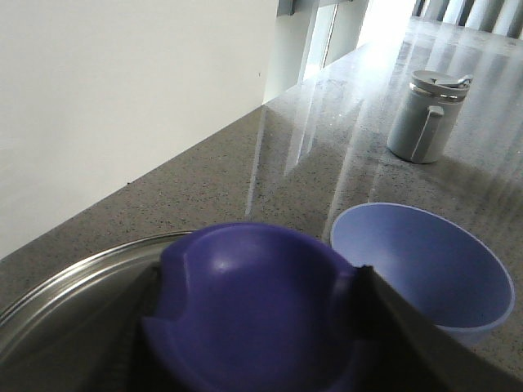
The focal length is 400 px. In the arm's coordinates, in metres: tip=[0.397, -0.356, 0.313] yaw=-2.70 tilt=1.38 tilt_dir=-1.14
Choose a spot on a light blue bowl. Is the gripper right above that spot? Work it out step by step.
Light blue bowl: at (435, 263)
Where the gripper would land: (260, 294)
Gap right in the picture ≈ 0.194 m
Gap up in the picture ≈ 0.218 m
Picture right, in the arm's axes = (cos(yaw), sin(yaw)) = (cos(-2.70), sin(-2.70)) = (-0.904, -0.427)
Picture up, in the arm's axes = (-sin(yaw), cos(yaw)) = (0.427, -0.904)
Move = gap right × picture right + gap up × picture up = 0.194 × (-0.904, -0.427) + 0.218 × (0.427, -0.904) = (-0.082, -0.280) m
New position = tip + move = (0.397, -0.356) + (-0.082, -0.280) = (0.315, -0.636) m
Length of the move = √((-0.082)² + (-0.280)²) = 0.292 m
Lined up (within 0.02 m)? 0.292 ≥ 0.02, so no
